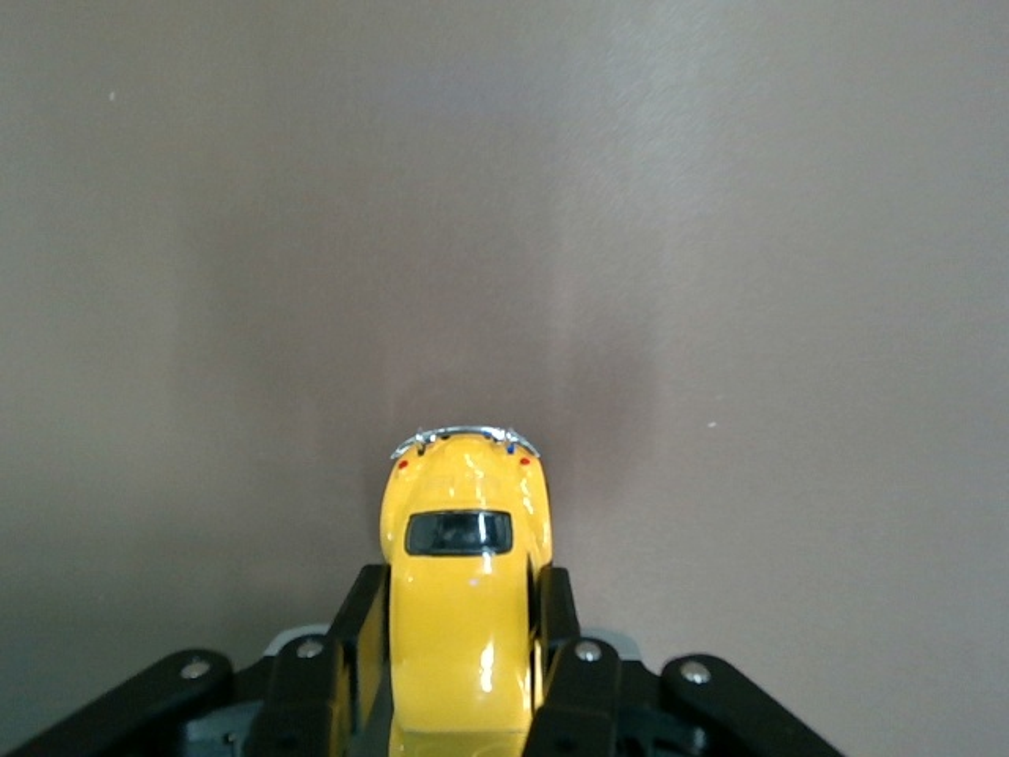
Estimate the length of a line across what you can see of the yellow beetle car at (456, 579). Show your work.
Real size: about 3.4 cm
Endpoints: (391, 579), (535, 579)
Apparent size = 535 - 391 = 144 px
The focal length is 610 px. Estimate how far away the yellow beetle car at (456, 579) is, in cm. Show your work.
Distance from the camera = focal length * real size / apparent size = 610 * 3.4 / 144 = 14.4 cm
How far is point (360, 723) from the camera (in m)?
0.13
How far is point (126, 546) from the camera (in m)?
0.18
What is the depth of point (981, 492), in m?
0.18
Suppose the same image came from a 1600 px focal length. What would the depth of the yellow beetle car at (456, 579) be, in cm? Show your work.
Distance from the camera = focal length * real size / apparent size = 1600 * 3.4 / 144 = 37.8 cm
